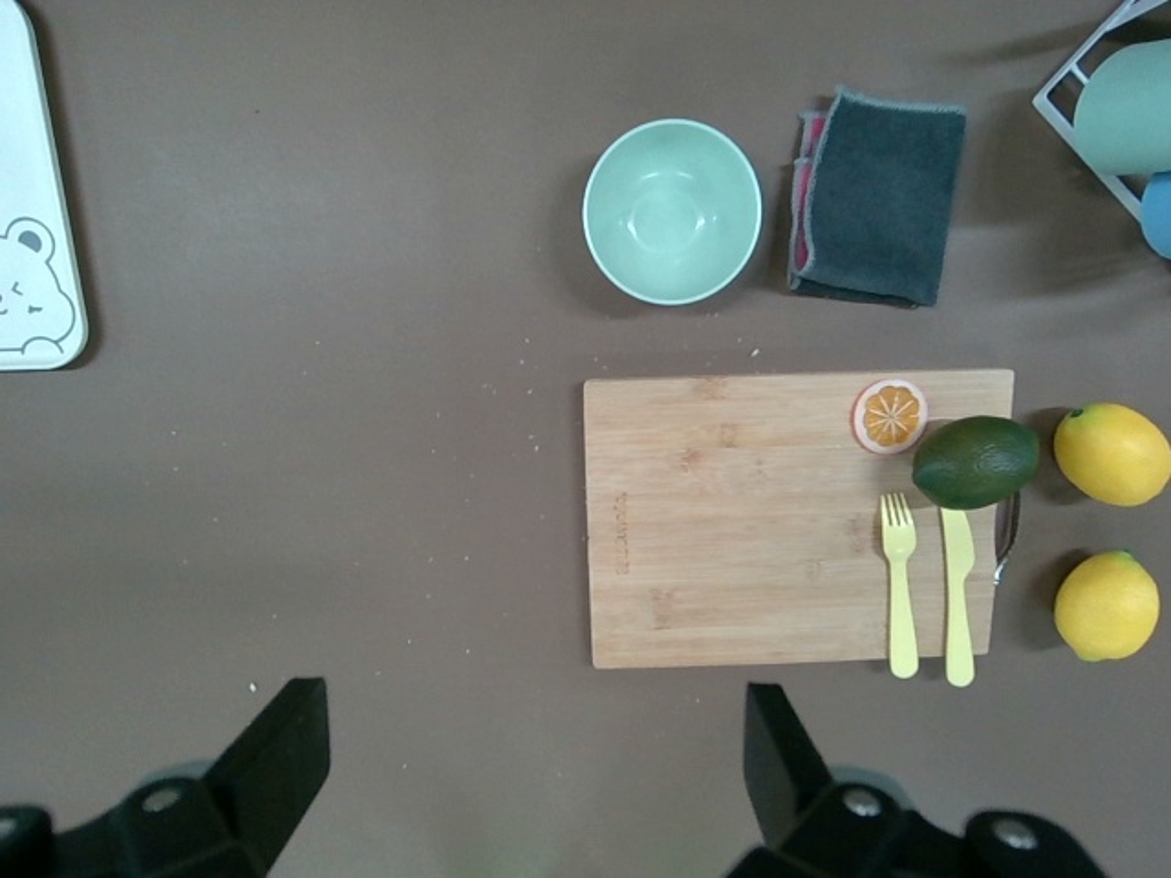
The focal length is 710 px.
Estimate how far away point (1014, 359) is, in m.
0.545
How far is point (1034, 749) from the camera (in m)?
0.612
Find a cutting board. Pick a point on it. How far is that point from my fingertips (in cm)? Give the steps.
Where the fingertips would meet: pixel (543, 700), depth ~ 16.4 cm
Cutting board: pixel (734, 489), depth ~ 55.1 cm
Ahead = object depth - fingertip depth = 55.1 - 16.4 = 38.7 cm
Right of the fingertips ~ 12.3 cm
Down from the fingertips ~ -2.3 cm
Total distance = sqrt(ahead**2 + right**2 + down**2) = sqrt(38.7**2 + 12.3**2 + (-2.3)**2) = 40.7 cm
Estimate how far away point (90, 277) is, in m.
0.532
